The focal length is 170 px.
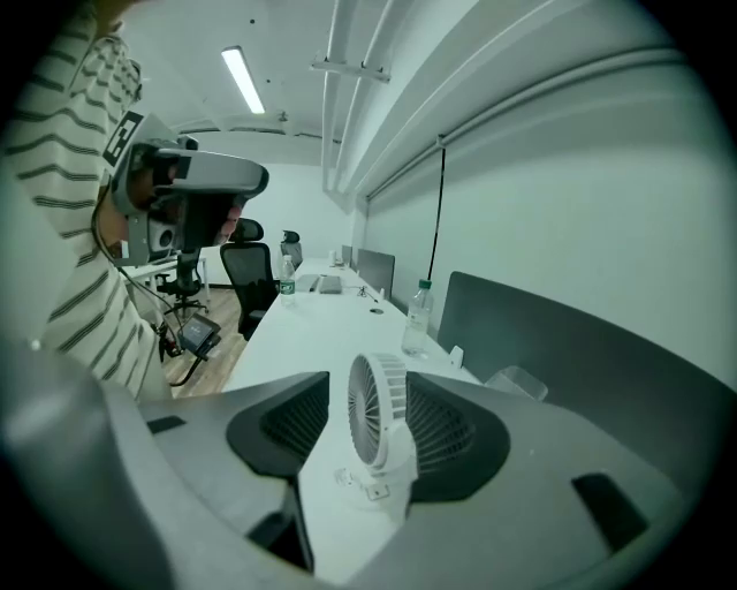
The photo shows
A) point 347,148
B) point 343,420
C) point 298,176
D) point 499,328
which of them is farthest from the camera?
point 298,176

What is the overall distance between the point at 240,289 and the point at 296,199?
251.2cm

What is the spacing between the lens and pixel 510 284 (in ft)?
1.74

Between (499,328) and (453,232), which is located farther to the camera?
(453,232)

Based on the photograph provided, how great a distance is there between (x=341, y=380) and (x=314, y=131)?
13.293ft

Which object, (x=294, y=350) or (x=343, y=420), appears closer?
(x=343, y=420)

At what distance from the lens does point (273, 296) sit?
131.5 centimetres

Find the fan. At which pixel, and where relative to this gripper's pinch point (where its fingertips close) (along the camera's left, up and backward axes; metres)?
(379, 421), offset (-0.018, -0.061, -0.022)

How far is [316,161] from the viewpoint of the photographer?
9.123 feet

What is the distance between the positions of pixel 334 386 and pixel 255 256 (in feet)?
3.96

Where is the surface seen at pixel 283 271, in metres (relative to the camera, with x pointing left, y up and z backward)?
(0.352, 0.076, -0.694)

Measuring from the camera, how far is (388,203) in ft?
5.76

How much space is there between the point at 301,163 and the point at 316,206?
36.42 inches

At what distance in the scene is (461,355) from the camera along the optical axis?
41.7 cm

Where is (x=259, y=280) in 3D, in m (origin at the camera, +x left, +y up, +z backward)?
(0.801, 0.065, -1.178)

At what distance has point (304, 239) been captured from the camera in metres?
3.00

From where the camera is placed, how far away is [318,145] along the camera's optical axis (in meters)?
2.73

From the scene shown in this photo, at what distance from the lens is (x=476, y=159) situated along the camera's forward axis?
0.64 meters
